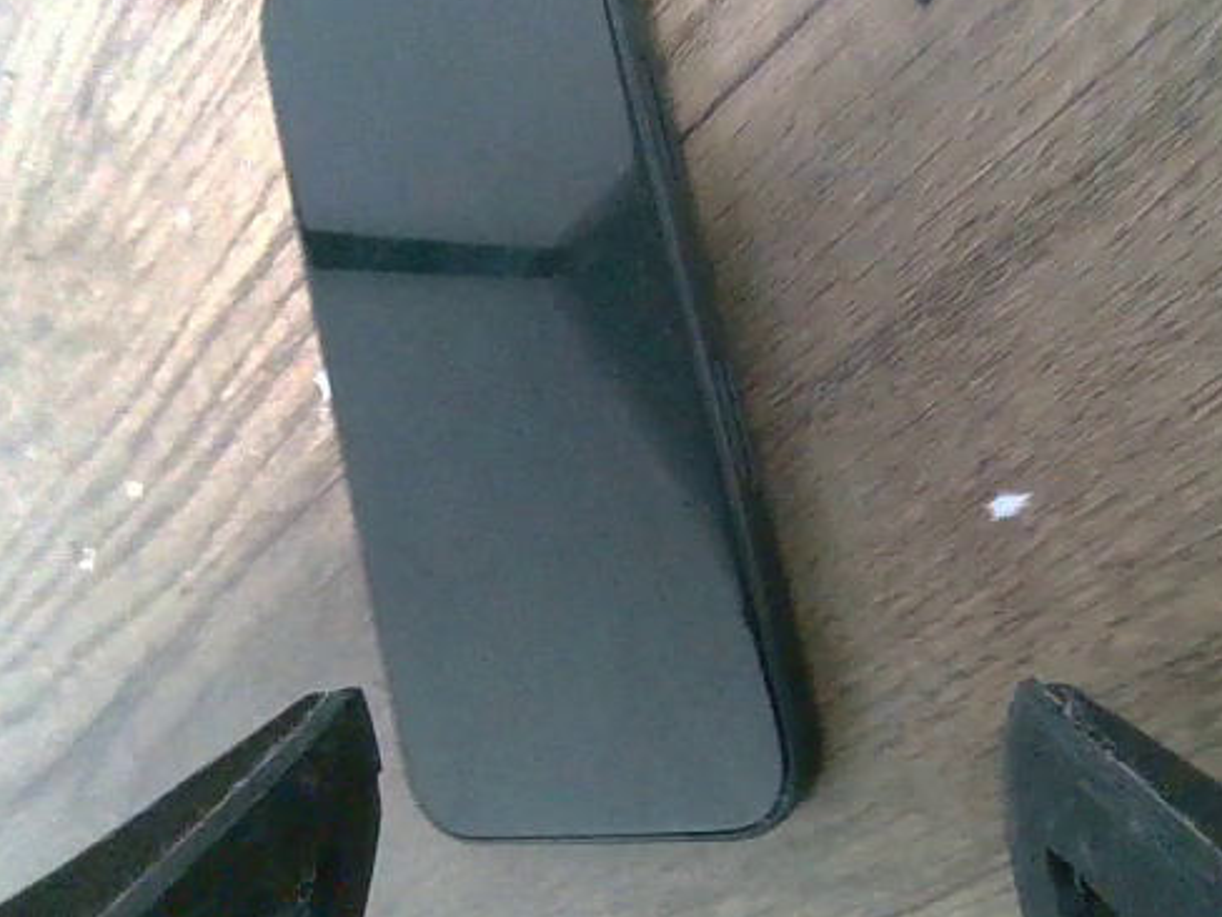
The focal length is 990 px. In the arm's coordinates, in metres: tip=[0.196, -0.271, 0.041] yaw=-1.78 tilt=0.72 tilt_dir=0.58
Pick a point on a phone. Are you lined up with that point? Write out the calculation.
Phone: pixel (569, 554)
Spot straight below the gripper: (826, 677)
Error right in the image ≈ -0.035 m
Error up in the image ≈ 0.013 m
Image right, in the arm's axes = (cos(yaw), sin(yaw)) = (cos(-1.78), sin(-1.78)) = (-0.208, -0.978)
Image up, in the arm's axes = (-sin(yaw), cos(yaw)) = (0.978, -0.208)
Move = error right × image right + error up × image up = -0.035 × (-0.208, -0.978) + 0.013 × (0.978, -0.208) = (0.020, 0.032) m
Goal = tip + move = (0.196, -0.271) + (0.020, 0.032) = (0.216, -0.239) m
Length of the move = √(0.020² + 0.032²) = 0.038 m
Lined up (within 0.02 m)? 0.038 ≥ 0.02, so no
